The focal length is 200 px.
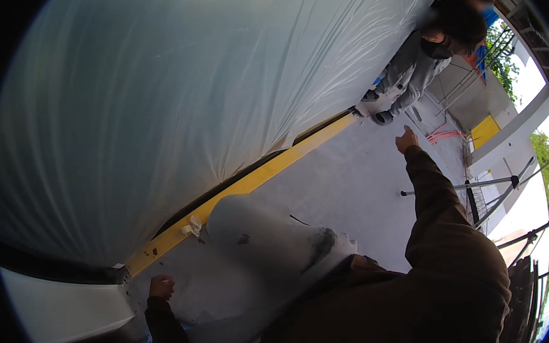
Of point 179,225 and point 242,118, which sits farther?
point 179,225

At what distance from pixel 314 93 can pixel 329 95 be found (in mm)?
142

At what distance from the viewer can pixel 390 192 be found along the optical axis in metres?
1.050

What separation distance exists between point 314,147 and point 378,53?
0.625m

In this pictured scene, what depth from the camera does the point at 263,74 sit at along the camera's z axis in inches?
16.14

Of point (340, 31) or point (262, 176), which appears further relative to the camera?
point (262, 176)

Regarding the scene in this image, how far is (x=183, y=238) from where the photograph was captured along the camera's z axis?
26.20 inches

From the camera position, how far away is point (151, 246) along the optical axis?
0.601 m

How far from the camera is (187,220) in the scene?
687 millimetres

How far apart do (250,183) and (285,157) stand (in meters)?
0.238

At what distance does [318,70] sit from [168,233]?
0.782m

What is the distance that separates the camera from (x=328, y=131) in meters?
1.183

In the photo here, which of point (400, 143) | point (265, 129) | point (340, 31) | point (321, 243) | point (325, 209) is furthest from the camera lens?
point (325, 209)

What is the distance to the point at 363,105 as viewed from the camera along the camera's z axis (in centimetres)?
143.8

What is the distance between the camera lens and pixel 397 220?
0.962 meters

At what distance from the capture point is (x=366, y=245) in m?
0.834

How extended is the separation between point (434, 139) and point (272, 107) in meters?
2.490

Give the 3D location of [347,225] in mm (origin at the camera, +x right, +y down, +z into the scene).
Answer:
(348, 255, 861)

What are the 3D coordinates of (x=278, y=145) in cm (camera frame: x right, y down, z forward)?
(1.6, -11.0, 84.2)

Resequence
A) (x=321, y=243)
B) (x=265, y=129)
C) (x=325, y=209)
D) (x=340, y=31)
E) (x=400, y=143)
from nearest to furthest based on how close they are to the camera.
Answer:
(x=321, y=243) → (x=340, y=31) → (x=400, y=143) → (x=265, y=129) → (x=325, y=209)

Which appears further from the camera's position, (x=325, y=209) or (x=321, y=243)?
(x=325, y=209)

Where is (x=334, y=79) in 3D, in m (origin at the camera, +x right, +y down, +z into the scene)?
(0.226, -0.363, 0.675)

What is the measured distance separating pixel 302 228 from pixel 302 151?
719 mm
